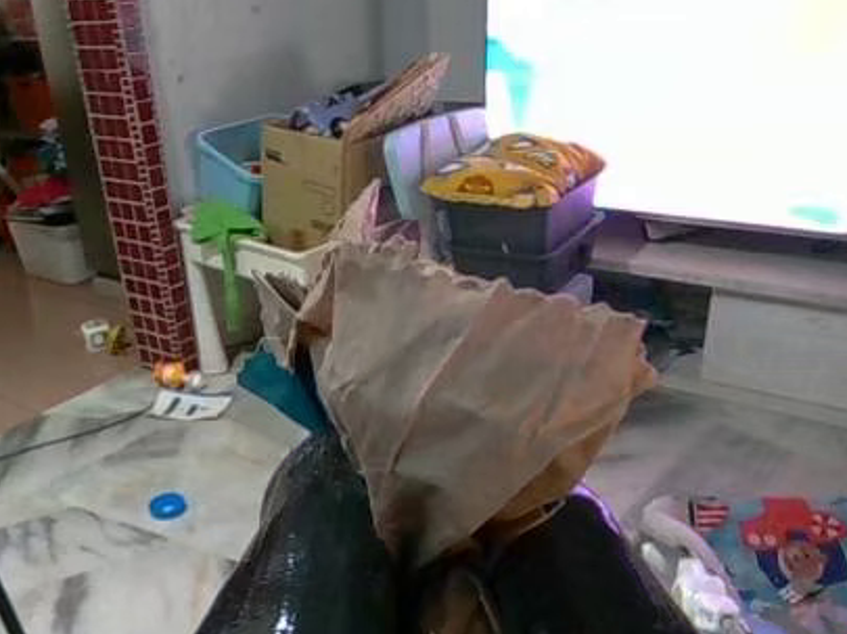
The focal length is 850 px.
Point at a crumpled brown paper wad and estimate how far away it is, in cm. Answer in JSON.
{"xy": [469, 390], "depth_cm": 6.8}
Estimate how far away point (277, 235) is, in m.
1.90
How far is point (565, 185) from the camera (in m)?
1.66
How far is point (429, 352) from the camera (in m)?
0.07
